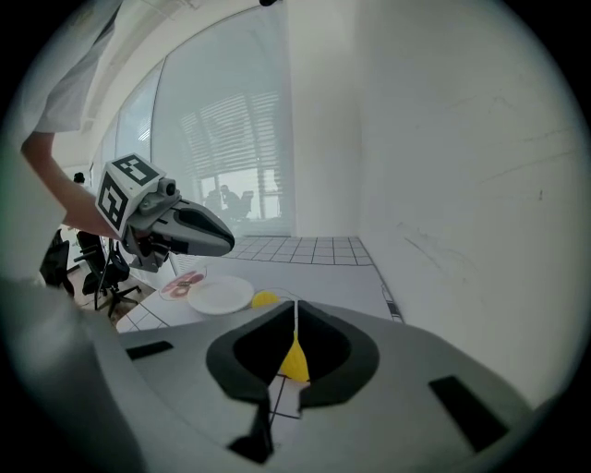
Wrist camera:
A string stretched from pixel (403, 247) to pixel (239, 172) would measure 67 cm.
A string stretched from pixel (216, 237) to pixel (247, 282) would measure 19 cm.
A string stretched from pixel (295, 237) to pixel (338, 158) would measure 38 cm.
